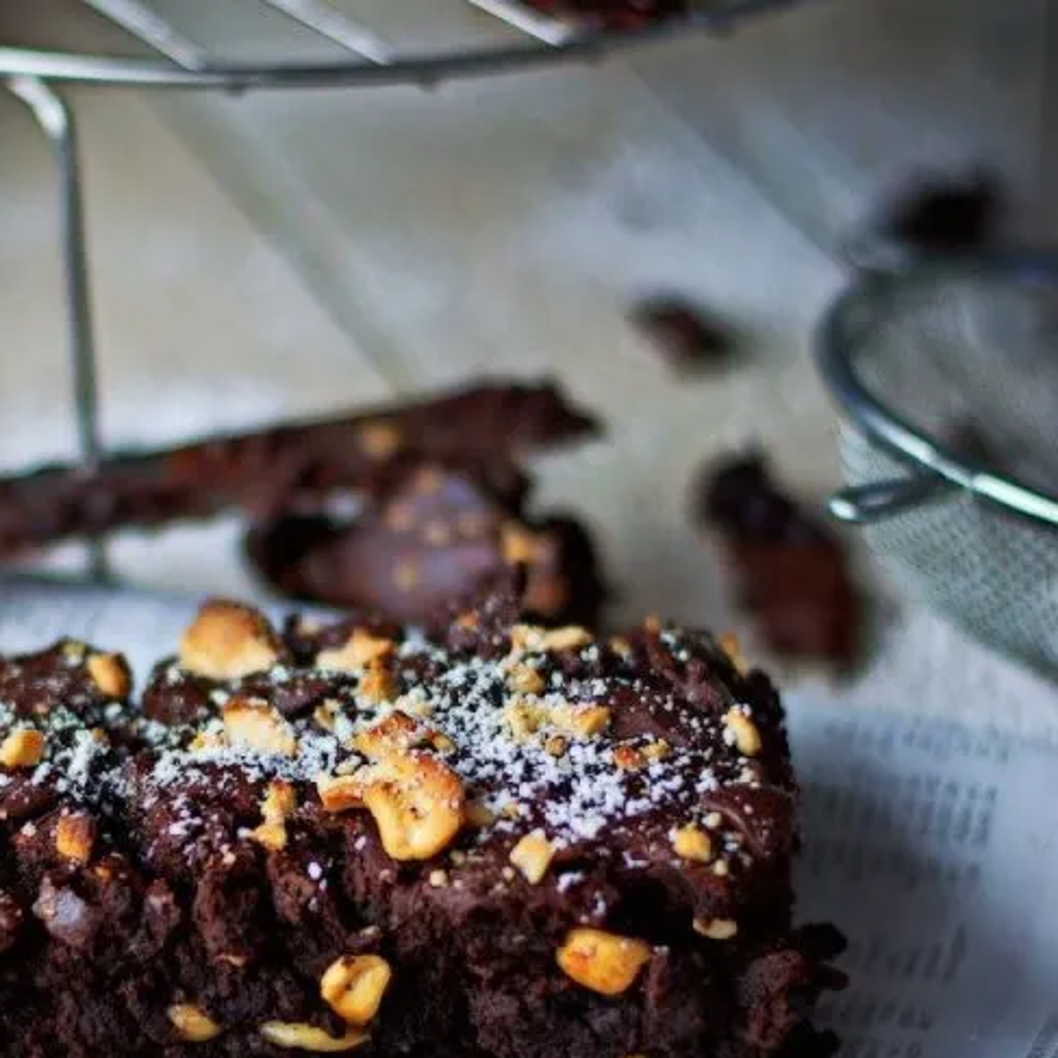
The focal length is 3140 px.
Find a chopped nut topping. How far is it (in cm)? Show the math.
Position in the image: (402, 802)
Endpoints: (320, 783), (463, 820)
Size in pixels = sqrt((463 - 320)^2 + (820 - 783)^2) = 148 px
Actual size: about 1.3 cm
Distance = focal length * actual size / size in pixels = 3140 * 1.3 / 148 = 27.6 cm
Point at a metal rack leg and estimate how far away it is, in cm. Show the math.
Position in the image: (74, 279)
Endpoints: (44, 83), (105, 578)
Size in pixels = sqrt((105 - 44)^2 + (578 - 83)^2) = 499 px
Actual size: about 5.5 cm
Distance = focal length * actual size / size in pixels = 3140 * 5.5 / 499 = 34.6 cm
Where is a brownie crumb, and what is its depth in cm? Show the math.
Position in the image: (424, 546)
Endpoints: (250, 533), (594, 555)
Size in pixels = sqrt((594 - 250)^2 + (555 - 533)^2) = 345 px
Actual size: about 3.8 cm
Distance = focal length * actual size / size in pixels = 3140 * 3.8 / 345 = 34.6 cm
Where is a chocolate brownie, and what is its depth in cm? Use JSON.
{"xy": [346, 913], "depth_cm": 27.1}
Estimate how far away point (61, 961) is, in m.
0.274
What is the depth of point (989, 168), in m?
0.460
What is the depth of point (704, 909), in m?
0.267
